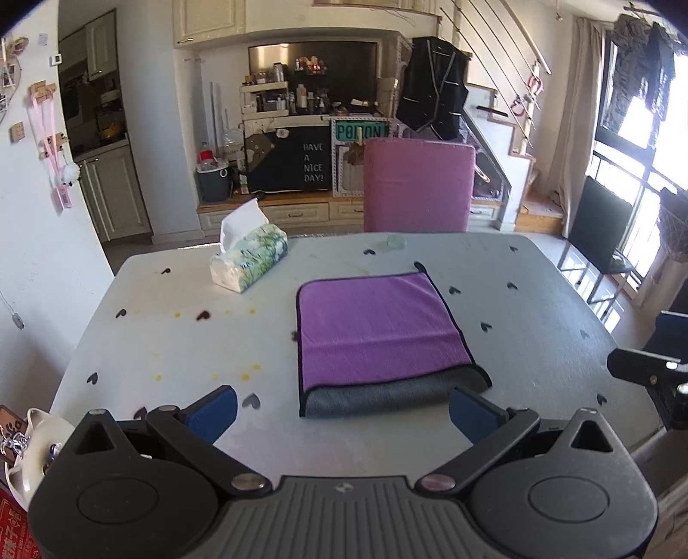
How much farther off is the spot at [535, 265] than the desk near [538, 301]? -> 0.11 metres.
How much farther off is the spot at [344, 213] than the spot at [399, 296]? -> 1.64 metres.
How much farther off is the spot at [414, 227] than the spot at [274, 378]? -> 1.59 metres.
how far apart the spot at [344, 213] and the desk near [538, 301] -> 1.84 metres.
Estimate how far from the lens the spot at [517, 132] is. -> 1.88 metres.
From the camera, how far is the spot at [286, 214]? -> 2.23 metres.
